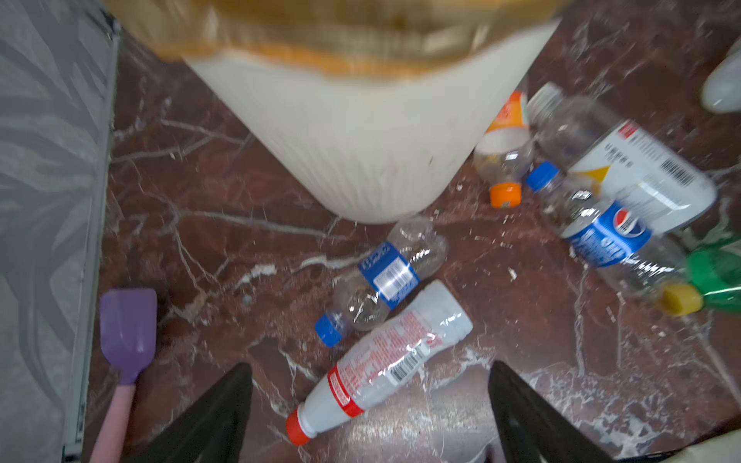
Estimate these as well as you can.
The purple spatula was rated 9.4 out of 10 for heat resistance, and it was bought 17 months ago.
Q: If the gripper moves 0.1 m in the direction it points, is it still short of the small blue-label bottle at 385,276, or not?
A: yes
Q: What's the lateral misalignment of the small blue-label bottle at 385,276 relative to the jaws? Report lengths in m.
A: 0.016 m right
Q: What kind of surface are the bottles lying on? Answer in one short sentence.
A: They are lying on a dark reddish-brown, marble-look surface with pale veins.
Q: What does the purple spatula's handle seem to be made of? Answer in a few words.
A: Pink plastic or silicone
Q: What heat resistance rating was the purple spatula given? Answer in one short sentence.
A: The purple spatula was rated 9.4 out of 10 for heat resistance.
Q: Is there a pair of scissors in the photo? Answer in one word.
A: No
